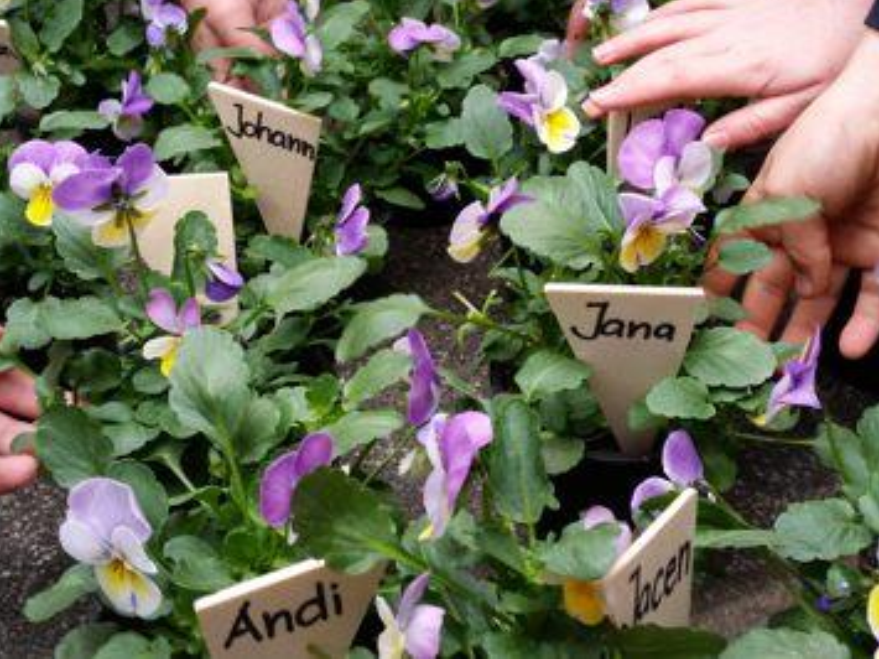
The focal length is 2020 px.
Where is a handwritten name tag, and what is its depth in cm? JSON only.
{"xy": [627, 343], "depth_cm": 84.6}
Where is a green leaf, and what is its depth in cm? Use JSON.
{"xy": [518, 462], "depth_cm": 77.5}
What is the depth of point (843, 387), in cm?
102.0
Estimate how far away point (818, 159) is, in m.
0.875
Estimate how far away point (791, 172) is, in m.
0.882
